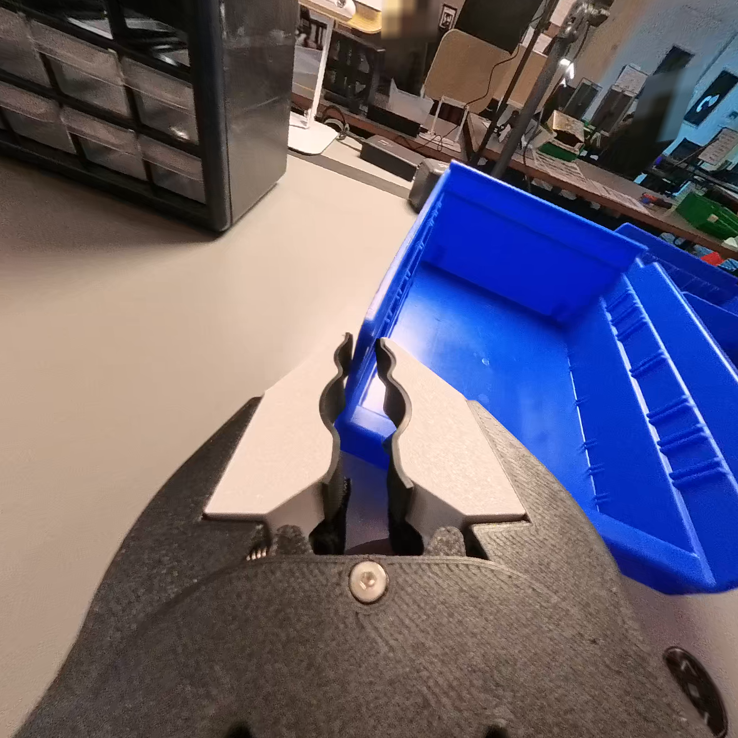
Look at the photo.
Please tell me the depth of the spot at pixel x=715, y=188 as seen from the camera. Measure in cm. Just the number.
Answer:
382.3
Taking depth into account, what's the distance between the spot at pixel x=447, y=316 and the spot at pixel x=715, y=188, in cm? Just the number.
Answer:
588.5
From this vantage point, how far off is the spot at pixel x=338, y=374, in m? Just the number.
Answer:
0.106
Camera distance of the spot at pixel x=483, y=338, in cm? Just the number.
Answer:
30.7
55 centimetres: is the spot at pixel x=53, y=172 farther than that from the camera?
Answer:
no
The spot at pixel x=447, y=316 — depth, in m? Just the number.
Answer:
0.312
